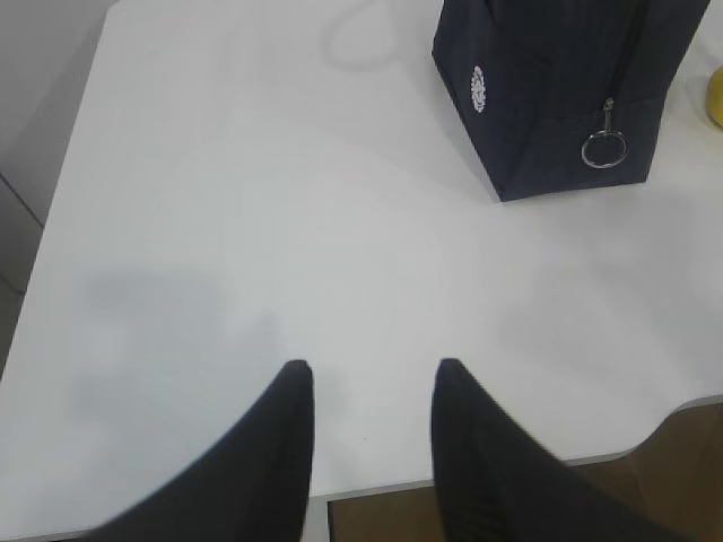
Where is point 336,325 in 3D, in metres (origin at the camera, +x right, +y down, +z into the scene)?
(-0.017, 0.050, 0.377)

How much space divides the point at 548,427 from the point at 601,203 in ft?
0.619

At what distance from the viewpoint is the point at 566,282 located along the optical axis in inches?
15.39

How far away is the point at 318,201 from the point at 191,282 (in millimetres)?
116

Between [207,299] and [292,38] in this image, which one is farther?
[292,38]

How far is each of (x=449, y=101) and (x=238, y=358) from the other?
30.0 cm

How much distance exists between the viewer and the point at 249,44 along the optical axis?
57.2 centimetres

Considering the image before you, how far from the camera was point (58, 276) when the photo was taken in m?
0.410

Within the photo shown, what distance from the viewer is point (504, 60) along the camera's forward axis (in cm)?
37.3

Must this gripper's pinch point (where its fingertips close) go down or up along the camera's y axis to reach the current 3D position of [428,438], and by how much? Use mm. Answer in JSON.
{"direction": "down", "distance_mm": 75}

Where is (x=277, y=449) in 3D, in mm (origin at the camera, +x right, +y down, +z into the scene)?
(-12, 29, 82)

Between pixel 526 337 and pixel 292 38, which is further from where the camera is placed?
pixel 292 38

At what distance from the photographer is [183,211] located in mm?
442

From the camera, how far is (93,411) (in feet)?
1.143

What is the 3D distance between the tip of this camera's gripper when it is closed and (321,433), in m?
0.229

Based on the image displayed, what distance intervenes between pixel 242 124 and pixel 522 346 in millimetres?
307

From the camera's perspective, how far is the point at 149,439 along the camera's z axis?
33.7cm

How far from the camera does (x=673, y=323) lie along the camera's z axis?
1.212ft

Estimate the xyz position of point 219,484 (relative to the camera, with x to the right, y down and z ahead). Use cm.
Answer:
(-1.9, 3.0, 7.3)

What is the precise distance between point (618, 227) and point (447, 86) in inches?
7.92

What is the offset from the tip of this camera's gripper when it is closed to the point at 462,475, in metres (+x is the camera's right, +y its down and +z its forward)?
(0.014, 0.001, -0.029)

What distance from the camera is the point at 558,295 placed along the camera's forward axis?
0.385 m

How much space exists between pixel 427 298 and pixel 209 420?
16.3 centimetres

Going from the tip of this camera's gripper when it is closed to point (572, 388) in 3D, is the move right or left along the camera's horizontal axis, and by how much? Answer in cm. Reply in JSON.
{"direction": "right", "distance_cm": 12.7}
